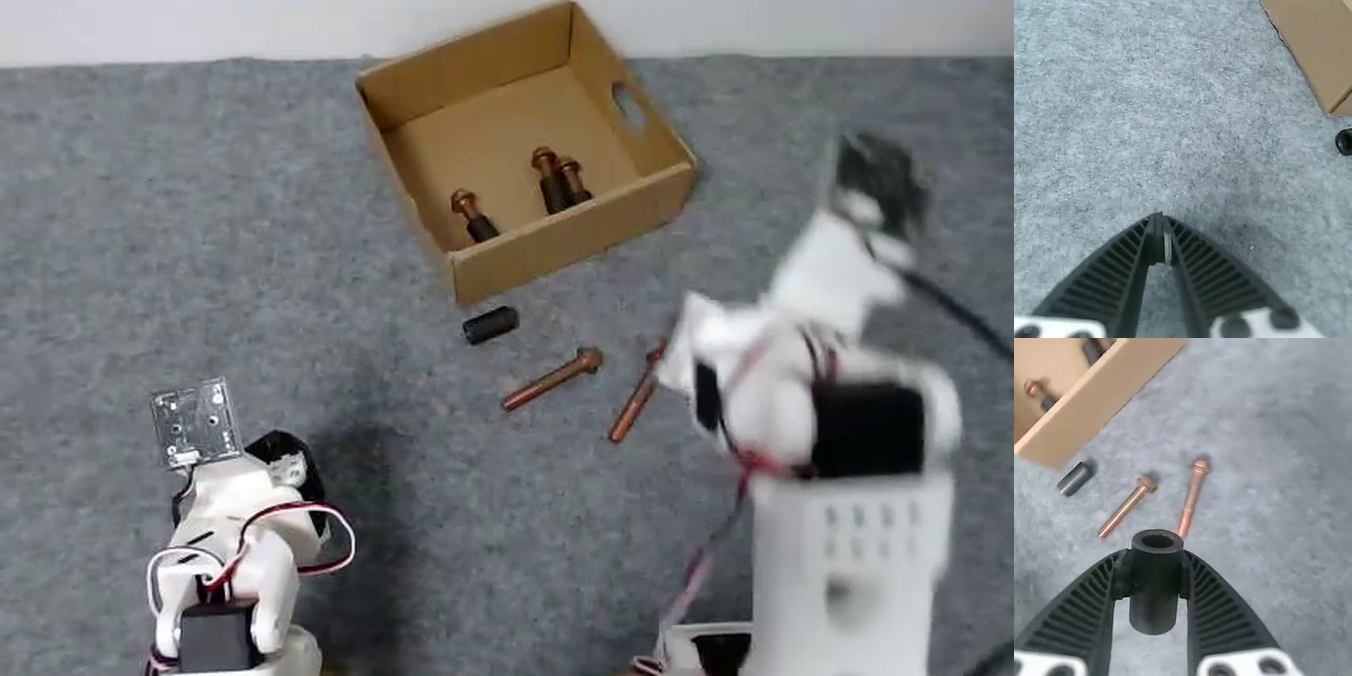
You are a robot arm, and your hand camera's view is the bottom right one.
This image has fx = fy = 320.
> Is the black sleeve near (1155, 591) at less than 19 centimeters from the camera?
yes
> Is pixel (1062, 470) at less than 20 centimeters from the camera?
no
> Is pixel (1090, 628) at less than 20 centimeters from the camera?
yes
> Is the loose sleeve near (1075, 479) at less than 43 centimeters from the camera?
yes
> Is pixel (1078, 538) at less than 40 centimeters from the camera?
yes
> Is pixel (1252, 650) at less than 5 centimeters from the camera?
no
